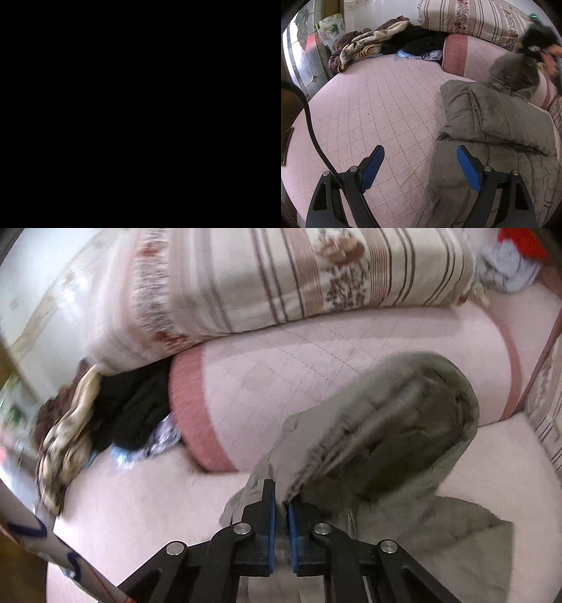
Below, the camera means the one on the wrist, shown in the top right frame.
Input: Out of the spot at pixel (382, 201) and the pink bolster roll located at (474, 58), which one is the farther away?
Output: The pink bolster roll located at (474, 58).
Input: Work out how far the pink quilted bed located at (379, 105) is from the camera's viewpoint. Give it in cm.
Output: 27.9 cm.
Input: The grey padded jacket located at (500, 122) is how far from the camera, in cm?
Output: 16.3 cm.
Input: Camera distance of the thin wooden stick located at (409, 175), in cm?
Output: 17.0 cm.
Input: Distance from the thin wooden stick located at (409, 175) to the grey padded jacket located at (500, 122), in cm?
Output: 19.2 cm.
